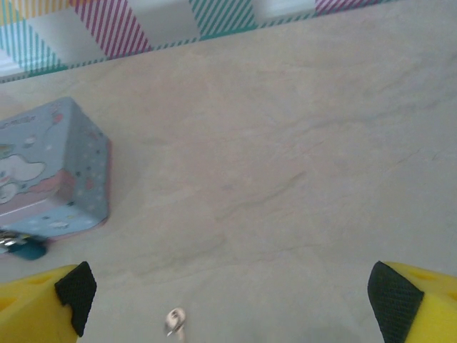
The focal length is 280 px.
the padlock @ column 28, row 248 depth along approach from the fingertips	14.9 centimeters
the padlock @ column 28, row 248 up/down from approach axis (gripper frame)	12.0 centimeters down
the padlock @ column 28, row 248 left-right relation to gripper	left
